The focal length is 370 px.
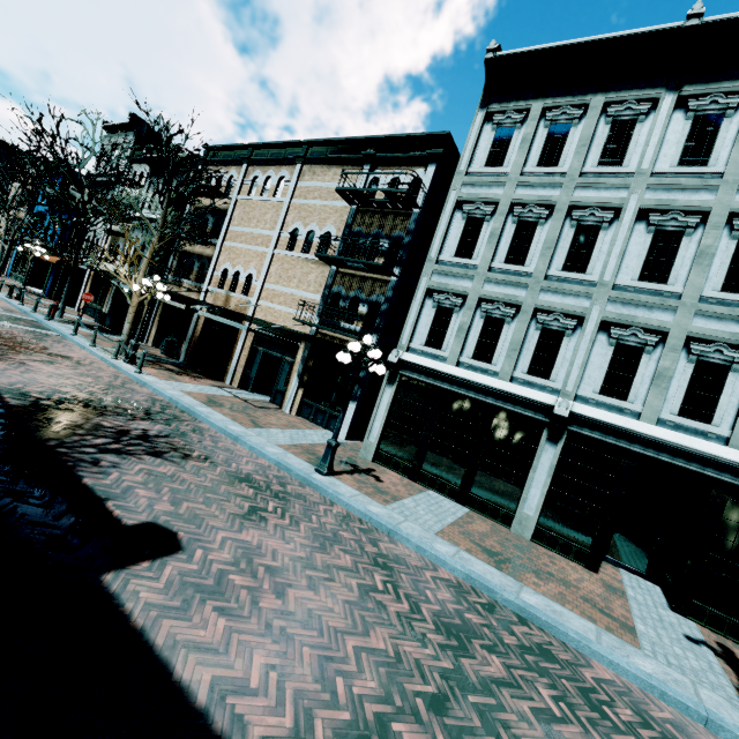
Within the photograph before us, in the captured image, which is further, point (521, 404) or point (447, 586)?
point (521, 404)

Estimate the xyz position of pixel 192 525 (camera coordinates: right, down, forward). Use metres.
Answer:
(-2.67, 2.35, 5.56)

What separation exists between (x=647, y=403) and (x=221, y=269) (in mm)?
18795

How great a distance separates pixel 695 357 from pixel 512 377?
402 centimetres

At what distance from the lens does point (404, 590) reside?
5.71 metres

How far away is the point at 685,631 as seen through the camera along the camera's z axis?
7250 mm

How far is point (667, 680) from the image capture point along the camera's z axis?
5.40 metres

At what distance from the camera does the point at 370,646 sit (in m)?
4.36

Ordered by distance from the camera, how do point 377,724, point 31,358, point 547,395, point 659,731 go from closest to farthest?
1. point 377,724
2. point 659,731
3. point 547,395
4. point 31,358

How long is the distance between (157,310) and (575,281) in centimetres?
2145

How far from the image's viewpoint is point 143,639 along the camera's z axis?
351cm

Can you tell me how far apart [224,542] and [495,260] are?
10196mm

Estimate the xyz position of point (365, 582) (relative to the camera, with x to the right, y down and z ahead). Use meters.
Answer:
(-0.06, 3.22, 5.59)

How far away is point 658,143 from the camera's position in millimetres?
9422

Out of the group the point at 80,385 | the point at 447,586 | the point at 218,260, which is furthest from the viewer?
the point at 218,260

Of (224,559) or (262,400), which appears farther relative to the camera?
(262,400)

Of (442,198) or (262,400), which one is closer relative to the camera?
(442,198)

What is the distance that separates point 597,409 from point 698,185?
5886 mm

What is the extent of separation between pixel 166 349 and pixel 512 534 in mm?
18175

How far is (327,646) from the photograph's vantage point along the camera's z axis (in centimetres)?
415

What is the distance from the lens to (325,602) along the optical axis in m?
4.86

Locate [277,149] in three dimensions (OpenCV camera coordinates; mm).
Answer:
(-4604, -11032, 18531)

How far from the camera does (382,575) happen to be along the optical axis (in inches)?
233
